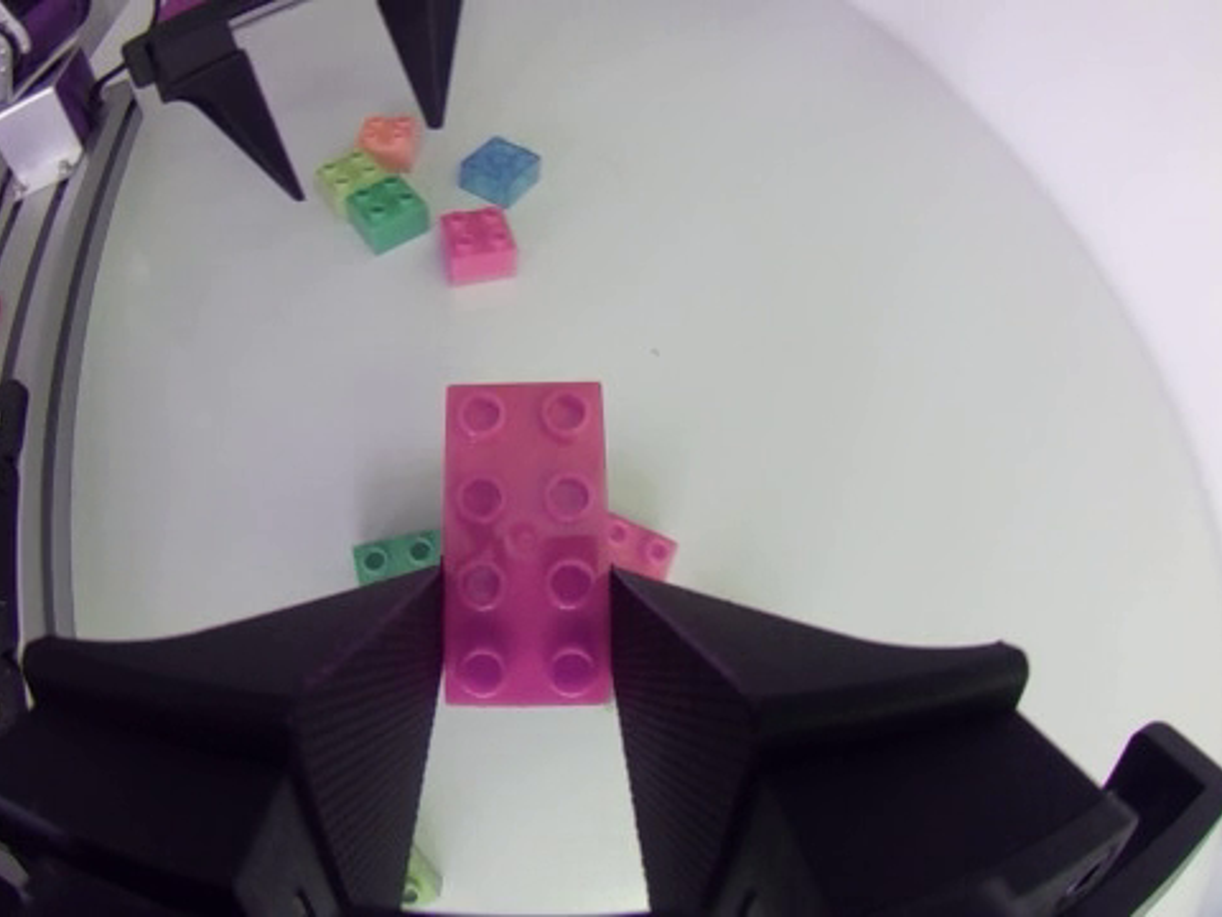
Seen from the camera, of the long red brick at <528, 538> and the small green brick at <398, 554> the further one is the small green brick.
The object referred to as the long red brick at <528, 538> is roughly 6 centimetres long.
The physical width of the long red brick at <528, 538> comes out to 3 centimetres.
